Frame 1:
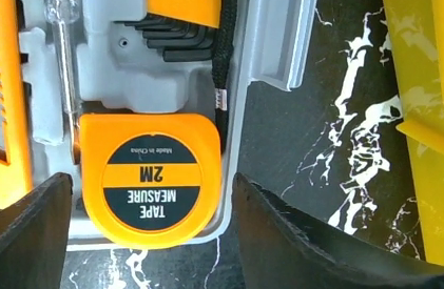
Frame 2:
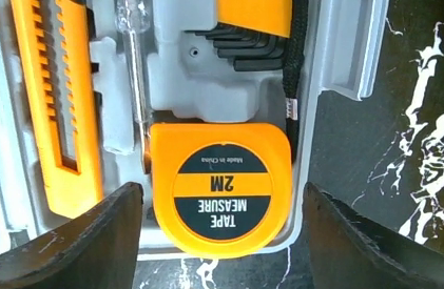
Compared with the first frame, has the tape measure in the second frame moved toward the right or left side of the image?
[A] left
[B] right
[B]
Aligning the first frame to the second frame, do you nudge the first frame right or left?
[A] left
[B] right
[B]
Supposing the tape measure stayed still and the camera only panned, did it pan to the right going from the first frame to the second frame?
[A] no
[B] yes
[A]
